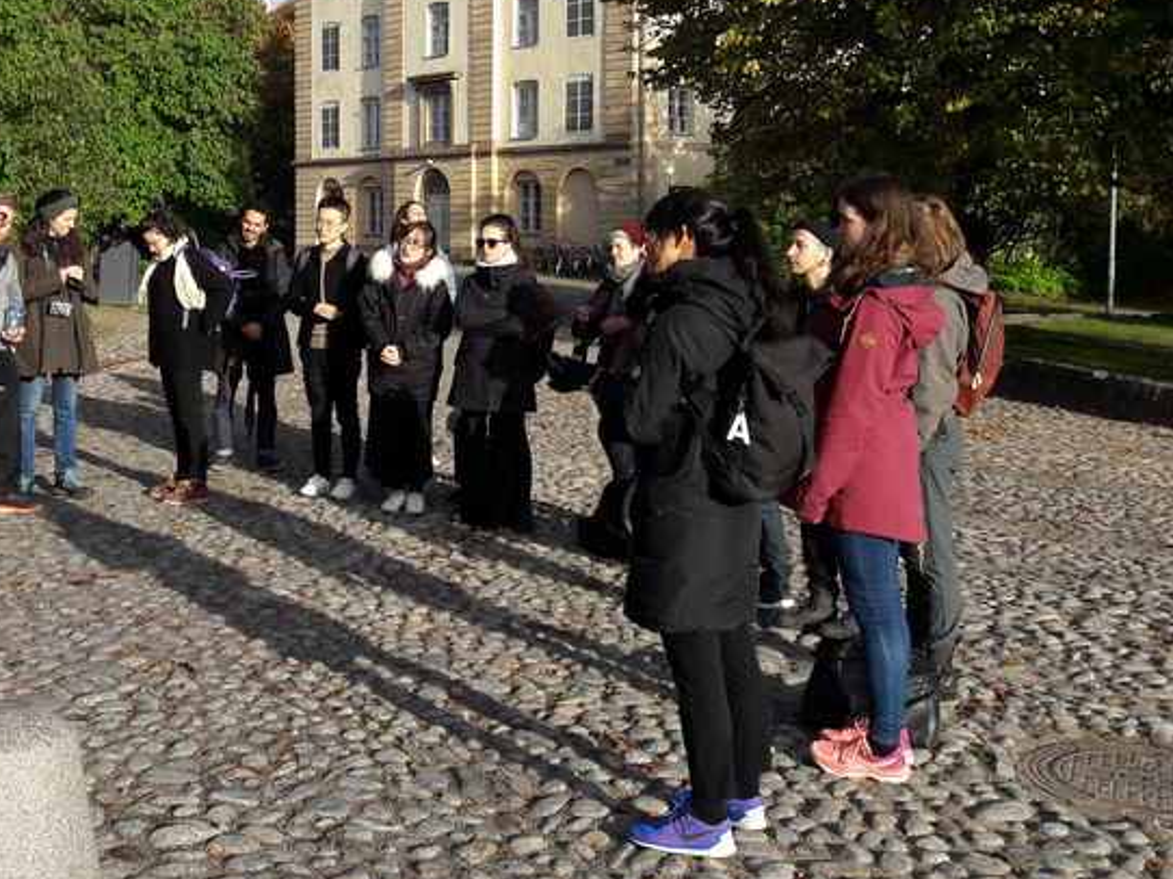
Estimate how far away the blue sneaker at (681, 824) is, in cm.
406.1
